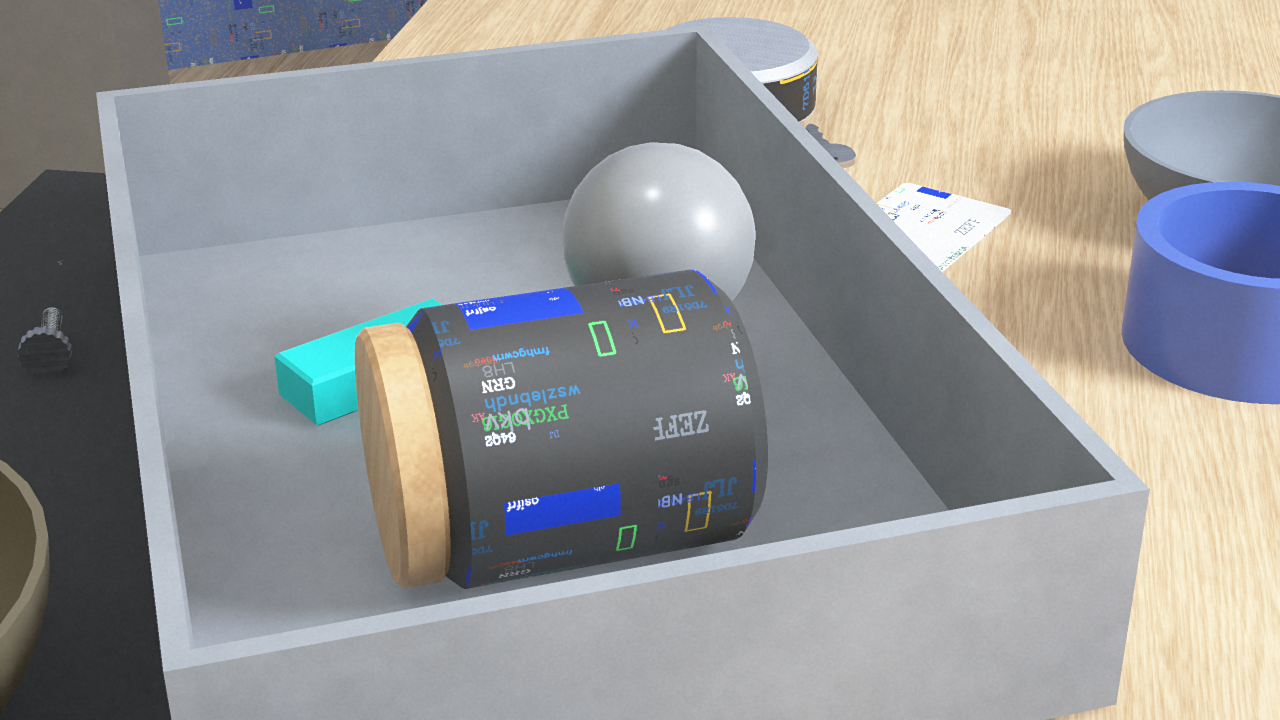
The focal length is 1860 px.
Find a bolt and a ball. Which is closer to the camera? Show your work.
Bolt: pixel (45, 346), depth ≈ 69.8 cm
Ball: pixel (659, 219), depth ≈ 61.0 cm
Depths: 61.0 < 69.8
Closer: ball
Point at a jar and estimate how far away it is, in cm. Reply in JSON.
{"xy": [561, 429], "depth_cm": 53.8}
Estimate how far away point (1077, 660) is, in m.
0.52
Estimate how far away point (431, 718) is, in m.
0.47
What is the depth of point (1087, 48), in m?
1.00
